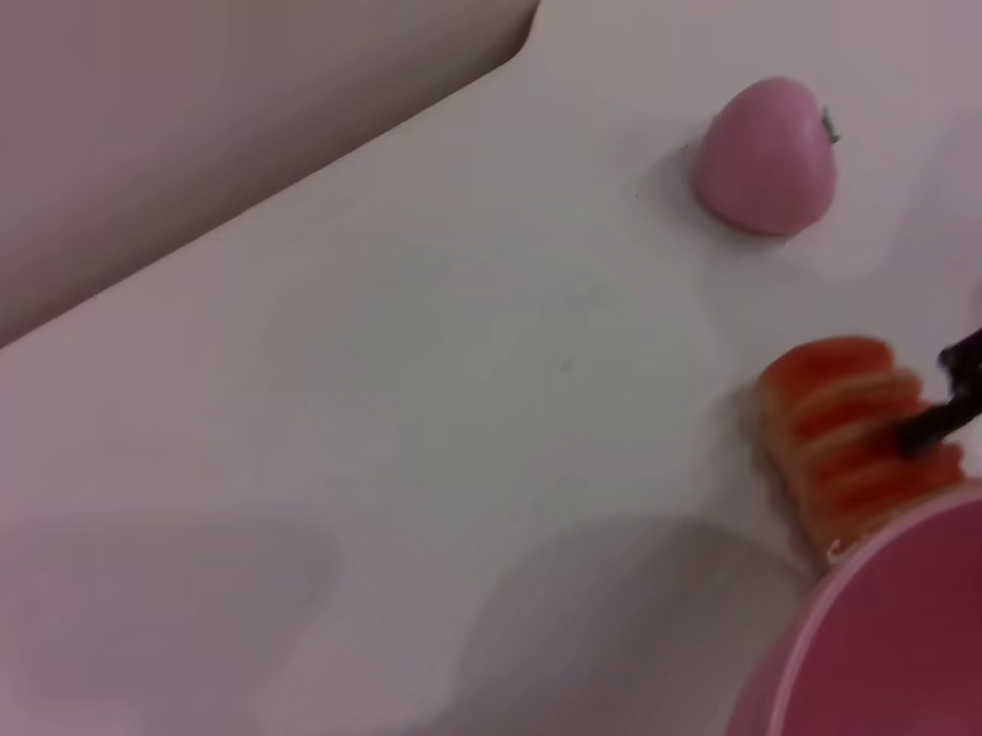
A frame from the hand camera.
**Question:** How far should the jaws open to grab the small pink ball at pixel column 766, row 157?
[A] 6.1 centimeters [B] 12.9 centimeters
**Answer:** [A] 6.1 centimeters

